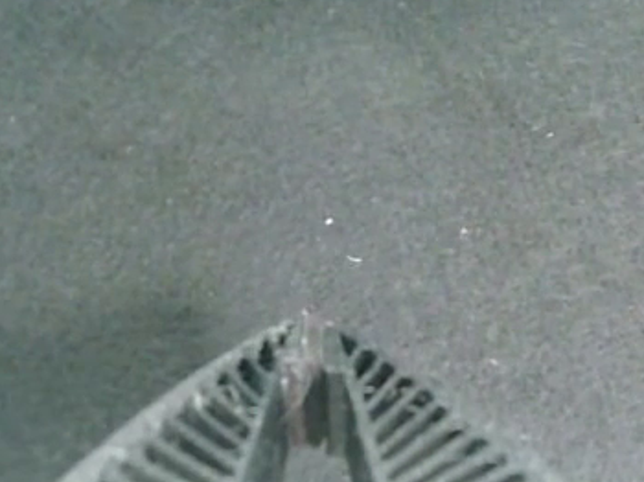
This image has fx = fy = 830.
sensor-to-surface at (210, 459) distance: 10 centimeters
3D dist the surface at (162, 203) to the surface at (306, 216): 3 centimeters
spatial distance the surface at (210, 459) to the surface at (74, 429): 7 centimeters
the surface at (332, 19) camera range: 18 centimeters
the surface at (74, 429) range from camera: 16 centimeters
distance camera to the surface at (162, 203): 17 centimeters
